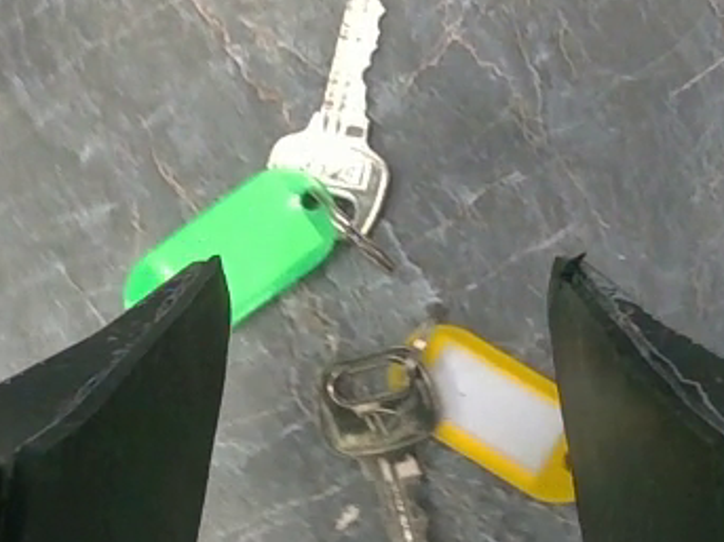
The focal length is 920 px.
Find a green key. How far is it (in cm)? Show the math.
Pixel: (267, 226)
Edge pixels: (202, 214), (266, 303)
Size in pixels = sqrt((266 - 202)^2 + (303 - 214)^2) = 110 px
Real size ≈ 2.2 cm
Depth = focal length * real size / size in pixels = 920 * 2.2 / 110 = 18.4 cm
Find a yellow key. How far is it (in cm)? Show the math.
Pixel: (497, 395)
Edge pixels: (468, 456), (523, 366)
Size in pixels = sqrt((523 - 468)^2 + (456 - 366)^2) = 105 px
Real size ≈ 2.1 cm
Depth = focal length * real size / size in pixels = 920 * 2.1 / 105 = 18.4 cm
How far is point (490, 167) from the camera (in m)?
0.190
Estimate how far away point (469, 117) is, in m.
0.191
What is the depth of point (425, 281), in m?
0.188
